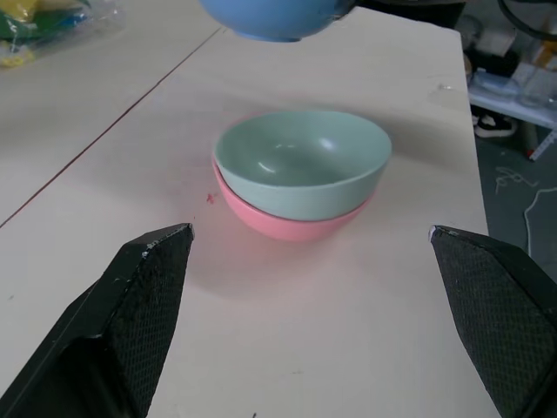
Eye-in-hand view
Please compare point (x=359, y=123) and the pink bowl at (x=292, y=222) and say which is nearer to the camera. Answer in a sentence.
Answer: The pink bowl at (x=292, y=222) is closer to the camera.
For this image, determine the depth of point (x=279, y=272). In millimeters, please. Answer in a sentence.
Answer: The depth is 244 mm.
How far away from the viewer does point (x=83, y=296) sit, in millimeters? Tell me briefly.
Answer: Maybe 66 mm.
